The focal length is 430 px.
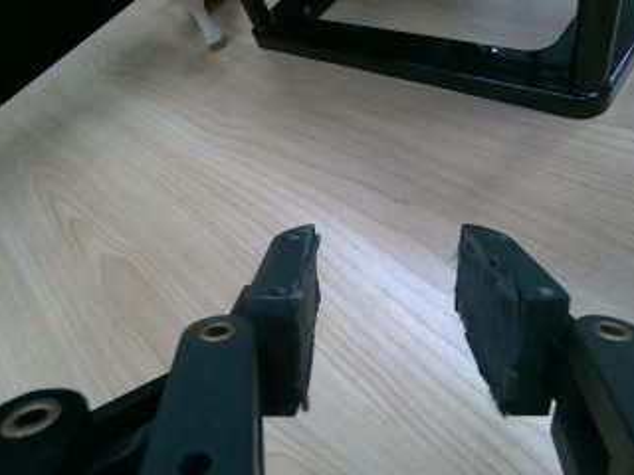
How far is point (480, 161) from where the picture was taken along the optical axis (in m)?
0.212

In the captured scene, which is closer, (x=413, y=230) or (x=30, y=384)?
(x=413, y=230)

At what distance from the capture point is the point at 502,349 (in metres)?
0.078

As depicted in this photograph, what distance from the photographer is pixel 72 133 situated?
15.39 inches

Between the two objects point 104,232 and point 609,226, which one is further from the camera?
point 104,232

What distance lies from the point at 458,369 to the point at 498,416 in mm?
22

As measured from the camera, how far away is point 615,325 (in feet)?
0.215

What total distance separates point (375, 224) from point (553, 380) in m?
0.149

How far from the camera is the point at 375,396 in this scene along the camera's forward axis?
0.171 metres

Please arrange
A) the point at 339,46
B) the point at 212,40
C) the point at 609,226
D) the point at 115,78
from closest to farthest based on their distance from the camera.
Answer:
the point at 609,226
the point at 339,46
the point at 212,40
the point at 115,78

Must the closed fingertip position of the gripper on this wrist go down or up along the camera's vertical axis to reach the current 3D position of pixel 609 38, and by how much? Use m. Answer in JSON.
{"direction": "up", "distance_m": 0.092}

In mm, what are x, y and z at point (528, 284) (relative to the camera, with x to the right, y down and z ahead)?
(37, 8, 72)

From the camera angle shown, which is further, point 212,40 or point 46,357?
point 212,40

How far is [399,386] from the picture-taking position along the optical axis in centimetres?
16.9

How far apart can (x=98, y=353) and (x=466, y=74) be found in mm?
253

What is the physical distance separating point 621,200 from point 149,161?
0.294 metres

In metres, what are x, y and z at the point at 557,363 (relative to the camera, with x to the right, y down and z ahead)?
(0.041, 0.021, 0.070)

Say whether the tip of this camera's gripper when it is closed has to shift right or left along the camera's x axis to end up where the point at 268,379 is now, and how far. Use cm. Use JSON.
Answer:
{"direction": "left", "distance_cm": 2.7}

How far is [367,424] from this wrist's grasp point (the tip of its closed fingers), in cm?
8.7

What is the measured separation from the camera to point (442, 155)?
0.223m

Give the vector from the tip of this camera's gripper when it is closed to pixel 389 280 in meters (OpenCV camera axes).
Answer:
(0.015, 0.013, 0.085)

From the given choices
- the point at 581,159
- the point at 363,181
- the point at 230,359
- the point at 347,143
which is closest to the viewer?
the point at 230,359

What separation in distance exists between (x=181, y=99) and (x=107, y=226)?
12.1cm

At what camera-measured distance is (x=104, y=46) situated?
0.473 meters

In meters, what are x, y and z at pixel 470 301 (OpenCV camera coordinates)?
(0.035, 0.015, 0.096)

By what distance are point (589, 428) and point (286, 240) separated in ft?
0.212

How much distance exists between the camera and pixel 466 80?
9.24 inches
